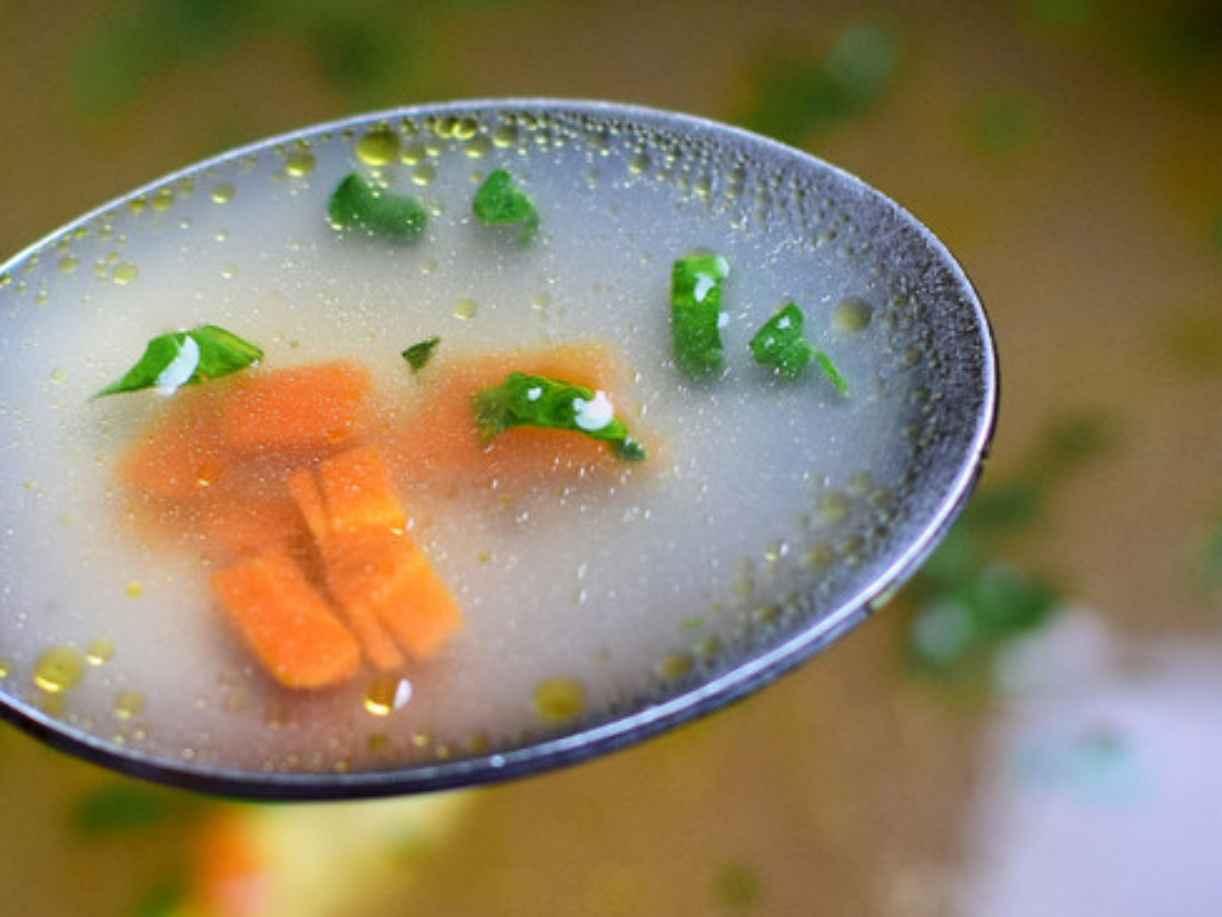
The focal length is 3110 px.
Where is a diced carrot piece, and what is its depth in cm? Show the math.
Location: (374, 559)
Edge pixels: (326, 459), (421, 655)
Size in the image = √((421 − 326)² + (655 − 459)²) = 218 px
True size ≈ 1.2 cm
Distance from the camera = focal length × true size / size in the image = 3110 × 1.2 / 218 = 17.1 cm
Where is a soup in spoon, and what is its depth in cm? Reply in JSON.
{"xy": [446, 434], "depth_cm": 17.7}
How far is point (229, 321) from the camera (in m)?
0.181
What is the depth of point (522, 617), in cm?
17.3
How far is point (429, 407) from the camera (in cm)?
17.8
